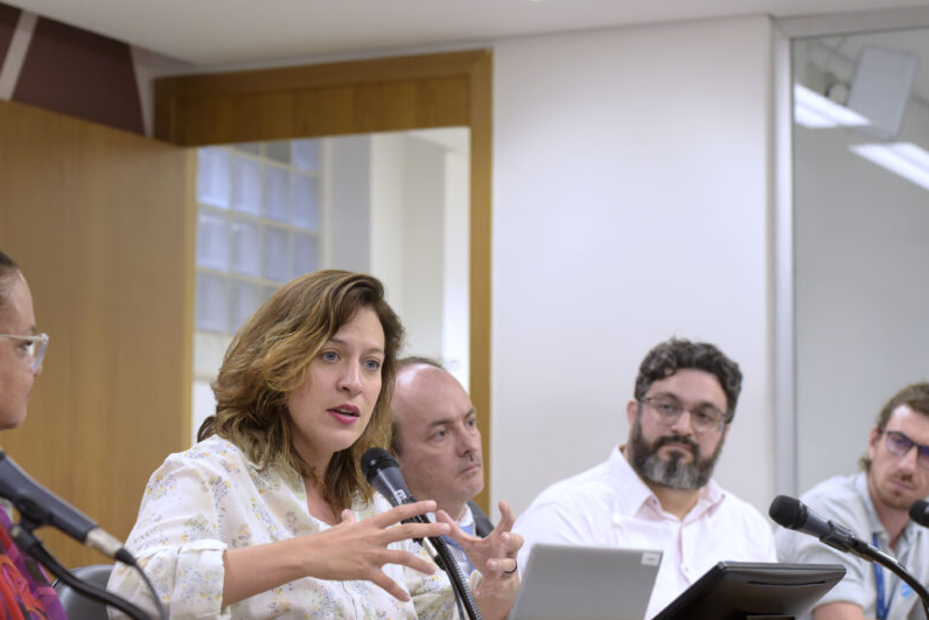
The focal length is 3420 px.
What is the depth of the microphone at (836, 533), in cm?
463.0
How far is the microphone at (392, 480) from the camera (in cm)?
458.9
